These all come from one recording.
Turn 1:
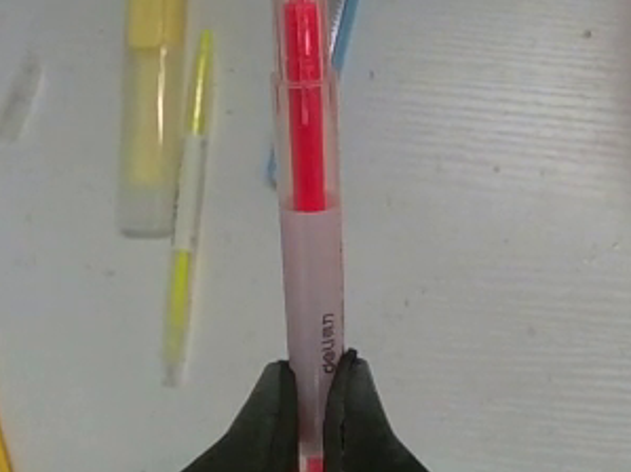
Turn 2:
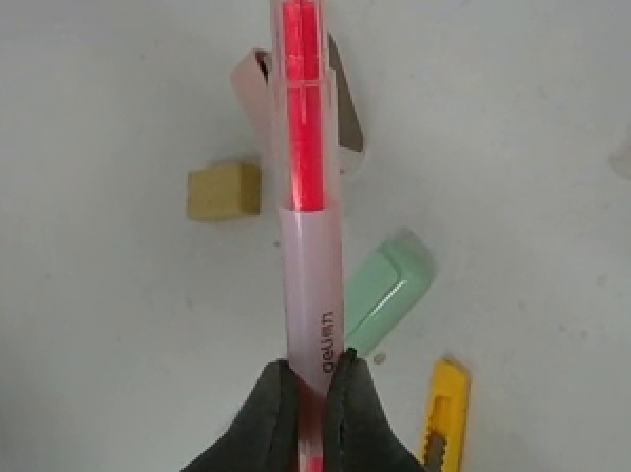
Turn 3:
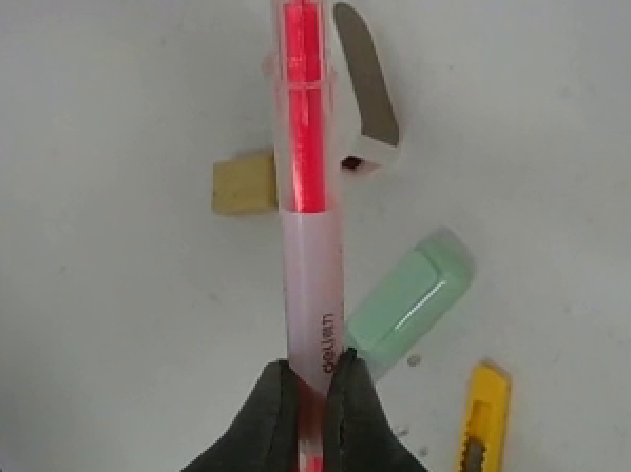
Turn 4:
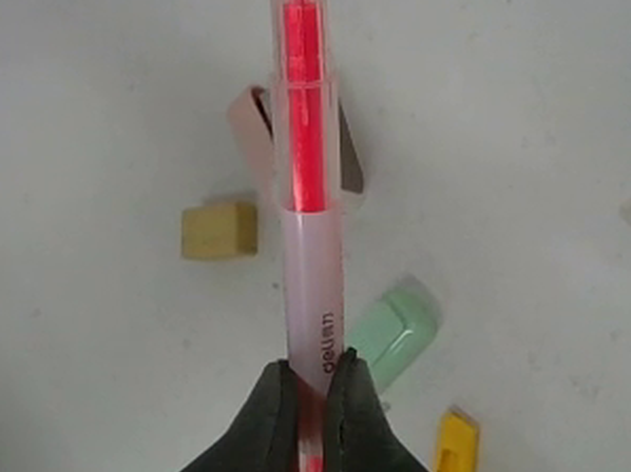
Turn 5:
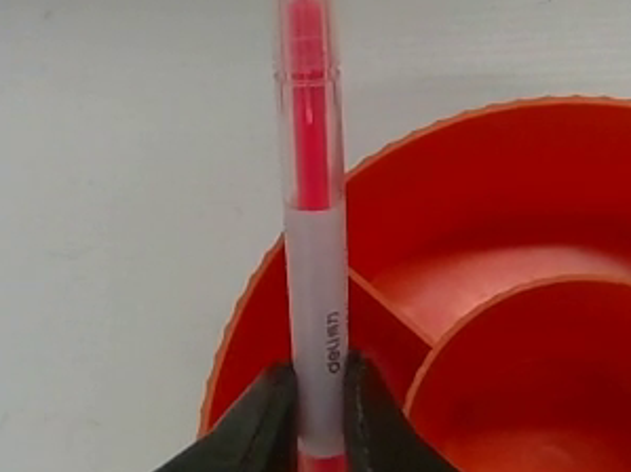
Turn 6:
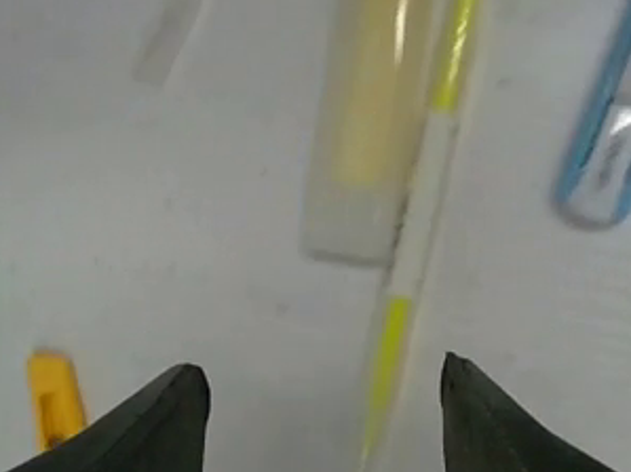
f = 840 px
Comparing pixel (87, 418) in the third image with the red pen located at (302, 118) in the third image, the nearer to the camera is the red pen located at (302, 118) in the third image.
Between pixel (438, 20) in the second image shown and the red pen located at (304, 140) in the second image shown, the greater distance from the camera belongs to pixel (438, 20) in the second image shown.
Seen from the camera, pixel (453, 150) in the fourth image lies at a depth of 0.29m.
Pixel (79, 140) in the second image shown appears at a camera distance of 0.45m.
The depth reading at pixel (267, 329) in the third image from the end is 0.34m.
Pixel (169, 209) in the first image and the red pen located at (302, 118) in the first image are 0.23m apart.
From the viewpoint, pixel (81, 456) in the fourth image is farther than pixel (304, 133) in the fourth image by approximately 0.28m.
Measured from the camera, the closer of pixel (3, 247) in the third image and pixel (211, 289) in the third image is pixel (211, 289) in the third image.
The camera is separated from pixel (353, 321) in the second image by 0.30m.
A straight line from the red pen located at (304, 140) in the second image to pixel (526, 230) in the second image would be 0.17m long.
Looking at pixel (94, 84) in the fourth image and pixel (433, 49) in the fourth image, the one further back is pixel (94, 84) in the fourth image.
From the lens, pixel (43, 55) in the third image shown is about 0.48m away.
